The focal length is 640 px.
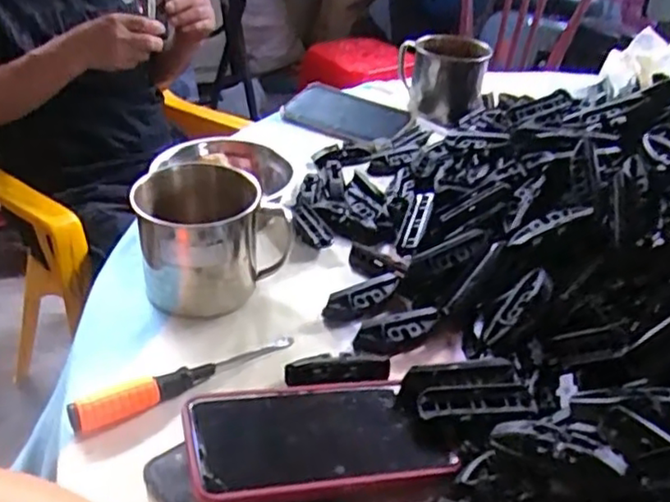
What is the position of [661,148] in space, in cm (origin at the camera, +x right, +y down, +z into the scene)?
(24.8, -7.8, 50.5)

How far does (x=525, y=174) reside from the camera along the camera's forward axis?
57.3 cm

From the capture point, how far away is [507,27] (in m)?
2.132

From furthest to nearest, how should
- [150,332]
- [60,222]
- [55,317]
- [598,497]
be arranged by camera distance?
[55,317], [60,222], [150,332], [598,497]

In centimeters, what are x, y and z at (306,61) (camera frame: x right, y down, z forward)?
(-9.7, -64.5, 218.5)

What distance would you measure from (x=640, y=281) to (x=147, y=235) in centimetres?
35.6

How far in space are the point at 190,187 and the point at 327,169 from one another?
0.213 metres

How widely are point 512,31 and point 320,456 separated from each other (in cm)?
202.0

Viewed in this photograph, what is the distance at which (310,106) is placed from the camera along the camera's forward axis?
32.32 inches

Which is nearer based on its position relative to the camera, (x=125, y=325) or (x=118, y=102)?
(x=125, y=325)

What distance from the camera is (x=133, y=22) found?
1.008m

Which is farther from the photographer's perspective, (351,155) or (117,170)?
(117,170)

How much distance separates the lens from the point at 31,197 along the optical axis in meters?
1.001

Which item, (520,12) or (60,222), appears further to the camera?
(520,12)

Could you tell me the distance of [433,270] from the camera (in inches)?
20.23

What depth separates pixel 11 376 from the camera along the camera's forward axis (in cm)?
142.8

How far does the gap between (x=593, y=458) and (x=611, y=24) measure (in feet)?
8.504

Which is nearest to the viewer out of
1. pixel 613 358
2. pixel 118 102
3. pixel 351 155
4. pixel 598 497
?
pixel 598 497

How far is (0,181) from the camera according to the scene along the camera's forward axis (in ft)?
3.356

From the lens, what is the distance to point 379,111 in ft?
2.634

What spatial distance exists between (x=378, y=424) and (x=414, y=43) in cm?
59.3

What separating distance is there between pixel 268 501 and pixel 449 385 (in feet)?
0.455

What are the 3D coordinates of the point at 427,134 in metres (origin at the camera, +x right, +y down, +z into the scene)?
(0.112, -0.142, 0.788)
